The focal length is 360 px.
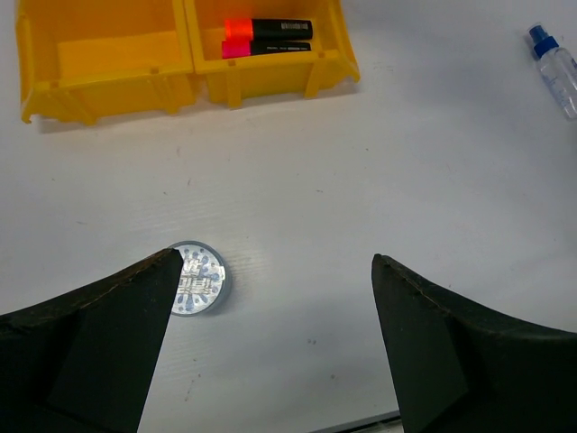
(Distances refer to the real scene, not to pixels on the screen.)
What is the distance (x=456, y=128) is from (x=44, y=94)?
0.44 m

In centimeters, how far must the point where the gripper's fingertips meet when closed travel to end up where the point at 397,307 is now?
5.5

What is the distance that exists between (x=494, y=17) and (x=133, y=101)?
0.47m

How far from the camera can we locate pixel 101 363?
0.09 meters

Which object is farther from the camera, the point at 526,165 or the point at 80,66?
the point at 526,165

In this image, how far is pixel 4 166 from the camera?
369mm

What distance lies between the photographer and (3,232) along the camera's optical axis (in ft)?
1.17

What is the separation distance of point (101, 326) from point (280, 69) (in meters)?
0.32

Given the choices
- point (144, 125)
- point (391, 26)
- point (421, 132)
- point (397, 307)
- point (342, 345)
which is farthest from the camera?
point (391, 26)

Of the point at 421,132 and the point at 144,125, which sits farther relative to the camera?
the point at 421,132

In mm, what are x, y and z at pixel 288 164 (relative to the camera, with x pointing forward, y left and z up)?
(400, 1, 62)

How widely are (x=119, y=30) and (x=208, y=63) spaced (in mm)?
155

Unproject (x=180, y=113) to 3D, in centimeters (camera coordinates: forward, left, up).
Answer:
(40.0, 12.2, 12.1)

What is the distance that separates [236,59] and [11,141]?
0.26 metres

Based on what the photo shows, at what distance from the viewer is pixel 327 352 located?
0.36 metres

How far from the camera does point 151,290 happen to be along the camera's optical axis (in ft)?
0.40

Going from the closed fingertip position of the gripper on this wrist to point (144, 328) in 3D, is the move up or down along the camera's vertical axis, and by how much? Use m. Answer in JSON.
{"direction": "down", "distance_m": 0.019}

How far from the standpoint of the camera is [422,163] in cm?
41.6

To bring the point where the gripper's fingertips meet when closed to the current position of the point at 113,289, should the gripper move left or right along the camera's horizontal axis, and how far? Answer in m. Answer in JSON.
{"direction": "left", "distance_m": 0.043}

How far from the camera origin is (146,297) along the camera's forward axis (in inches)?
4.59

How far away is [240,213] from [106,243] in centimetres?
14.1

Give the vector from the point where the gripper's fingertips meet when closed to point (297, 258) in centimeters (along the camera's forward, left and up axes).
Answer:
(23.0, -1.6, -2.5)

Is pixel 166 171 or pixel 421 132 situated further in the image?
pixel 421 132

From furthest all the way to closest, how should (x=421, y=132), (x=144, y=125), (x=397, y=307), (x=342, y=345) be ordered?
(x=421, y=132) > (x=144, y=125) > (x=342, y=345) > (x=397, y=307)

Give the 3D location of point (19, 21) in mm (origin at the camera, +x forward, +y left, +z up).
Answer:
(357, 274, 202)

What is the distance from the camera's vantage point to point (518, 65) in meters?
0.46

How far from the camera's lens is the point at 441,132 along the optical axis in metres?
0.43
